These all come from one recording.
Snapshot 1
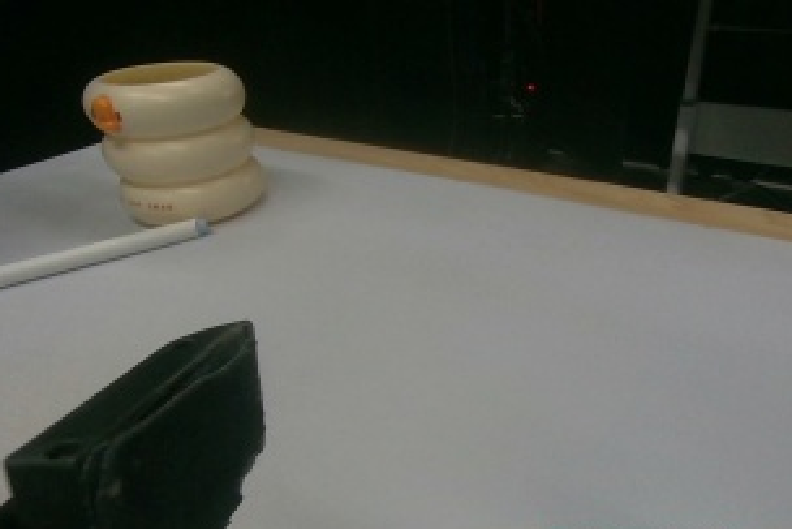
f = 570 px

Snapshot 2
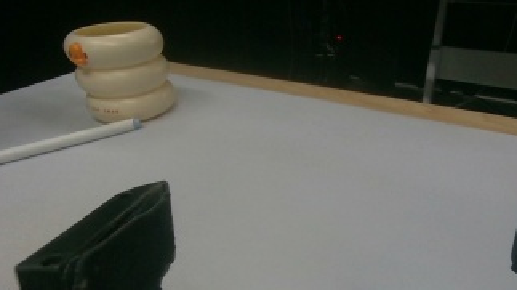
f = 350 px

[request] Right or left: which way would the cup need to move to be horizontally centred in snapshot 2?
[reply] right
